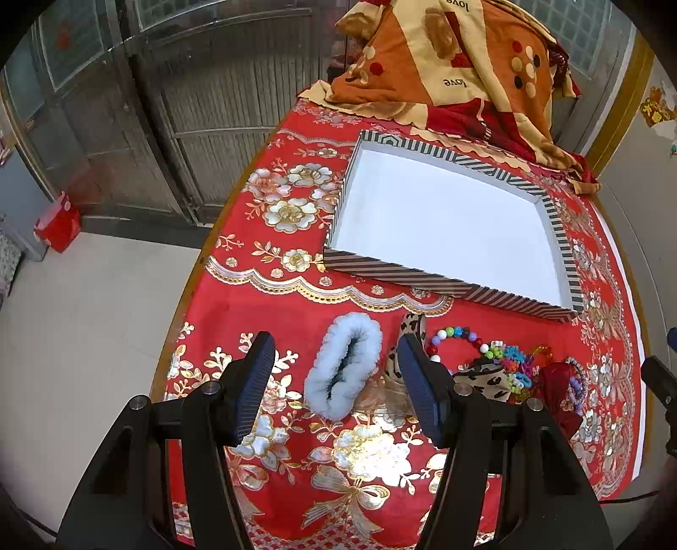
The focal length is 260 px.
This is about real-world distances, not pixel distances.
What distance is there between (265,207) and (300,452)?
0.265m

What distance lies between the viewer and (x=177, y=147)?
0.878 m

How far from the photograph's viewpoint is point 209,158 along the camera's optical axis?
93.8 centimetres

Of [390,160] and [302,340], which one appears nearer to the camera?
[302,340]

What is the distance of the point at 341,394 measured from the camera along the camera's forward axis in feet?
0.560

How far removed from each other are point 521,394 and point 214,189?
1312 millimetres

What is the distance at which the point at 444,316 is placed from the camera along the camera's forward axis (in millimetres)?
246

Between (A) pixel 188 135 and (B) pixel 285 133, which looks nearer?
(B) pixel 285 133

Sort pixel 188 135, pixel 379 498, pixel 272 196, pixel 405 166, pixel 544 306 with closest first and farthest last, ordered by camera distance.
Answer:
pixel 379 498 < pixel 544 306 < pixel 272 196 < pixel 405 166 < pixel 188 135

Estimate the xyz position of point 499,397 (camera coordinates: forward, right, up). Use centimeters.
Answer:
(13.4, 10.9, -7.9)

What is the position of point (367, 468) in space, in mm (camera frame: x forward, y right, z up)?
(176, 28, -161)

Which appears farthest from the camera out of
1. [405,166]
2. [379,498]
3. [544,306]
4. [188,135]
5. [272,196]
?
[188,135]

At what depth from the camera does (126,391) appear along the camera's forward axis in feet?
2.880

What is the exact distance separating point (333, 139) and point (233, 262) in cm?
27.0

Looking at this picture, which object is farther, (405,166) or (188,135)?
(188,135)

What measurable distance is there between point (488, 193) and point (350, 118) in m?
0.284

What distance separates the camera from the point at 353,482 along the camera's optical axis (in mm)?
168

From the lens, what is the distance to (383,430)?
193mm

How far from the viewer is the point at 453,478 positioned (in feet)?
0.140

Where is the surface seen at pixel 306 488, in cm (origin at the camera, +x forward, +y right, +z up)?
(16.4, -2.4, -17.8)

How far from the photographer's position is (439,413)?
0.226ft

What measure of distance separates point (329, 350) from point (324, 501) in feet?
0.451

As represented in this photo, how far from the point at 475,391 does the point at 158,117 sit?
122.3 cm
